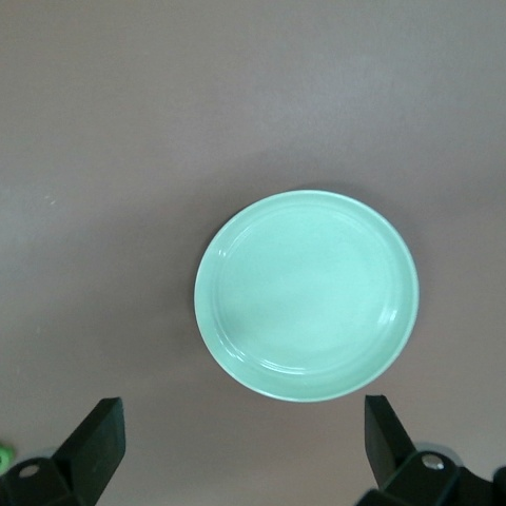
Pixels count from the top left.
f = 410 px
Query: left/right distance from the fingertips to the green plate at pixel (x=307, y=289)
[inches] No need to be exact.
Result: right: 2 in
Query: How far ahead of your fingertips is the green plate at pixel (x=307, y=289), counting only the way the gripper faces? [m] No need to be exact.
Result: approximately 0.22 m
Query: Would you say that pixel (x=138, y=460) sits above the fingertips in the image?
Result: no
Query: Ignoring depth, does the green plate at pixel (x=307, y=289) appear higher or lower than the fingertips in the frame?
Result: higher
